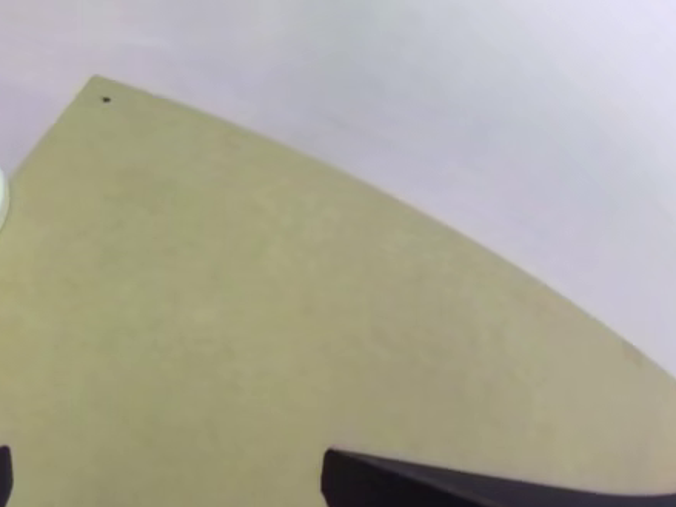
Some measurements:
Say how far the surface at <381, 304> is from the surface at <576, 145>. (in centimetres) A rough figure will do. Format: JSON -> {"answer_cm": 30}
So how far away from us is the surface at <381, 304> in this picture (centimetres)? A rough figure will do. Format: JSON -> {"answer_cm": 39}
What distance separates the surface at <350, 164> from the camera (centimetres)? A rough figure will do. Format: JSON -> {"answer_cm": 59}
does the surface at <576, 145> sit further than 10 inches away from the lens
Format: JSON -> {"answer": true}
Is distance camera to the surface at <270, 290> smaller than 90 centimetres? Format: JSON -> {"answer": true}
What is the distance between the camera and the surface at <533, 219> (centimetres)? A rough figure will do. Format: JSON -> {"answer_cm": 59}
